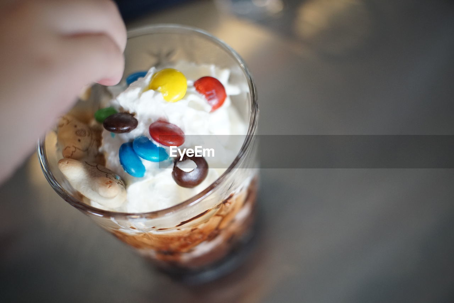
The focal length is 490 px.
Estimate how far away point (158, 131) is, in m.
0.177
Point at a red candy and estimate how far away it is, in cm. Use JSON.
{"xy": [211, 91], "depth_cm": 19.1}
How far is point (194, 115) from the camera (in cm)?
19.0
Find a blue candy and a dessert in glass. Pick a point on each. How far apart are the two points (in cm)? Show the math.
Blue candy: at (149, 150), depth ≈ 17.5 cm
Dessert in glass: at (143, 141), depth ≈ 17.8 cm
Difference in the image plane ≈ 0.4 cm
Depth difference = 17.8 − 17.5 = 0.3 cm
Straight-line distance = √(difference in the image plane² + depth difference²) = √(0.4² + 0.3²) = 0.5 cm
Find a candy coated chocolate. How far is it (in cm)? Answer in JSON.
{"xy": [169, 84], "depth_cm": 18.3}
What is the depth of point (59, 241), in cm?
25.2
